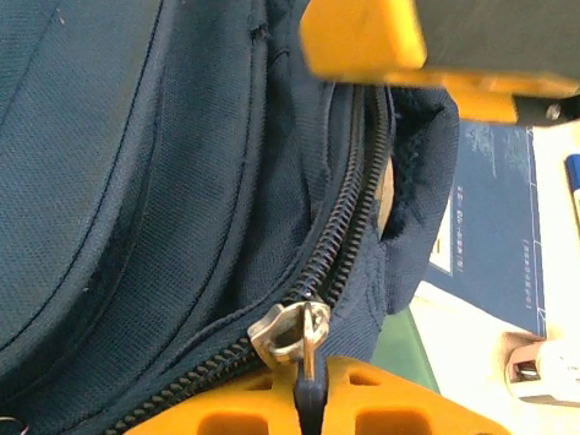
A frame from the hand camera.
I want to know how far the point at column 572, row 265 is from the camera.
350 mm
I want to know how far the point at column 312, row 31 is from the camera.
106 mm
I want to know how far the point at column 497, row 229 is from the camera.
325 mm
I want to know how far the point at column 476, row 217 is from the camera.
320 mm
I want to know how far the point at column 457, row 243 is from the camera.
301 mm
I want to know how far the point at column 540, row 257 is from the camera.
336 mm
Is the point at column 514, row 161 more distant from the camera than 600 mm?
no
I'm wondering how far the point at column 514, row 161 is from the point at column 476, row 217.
80 mm
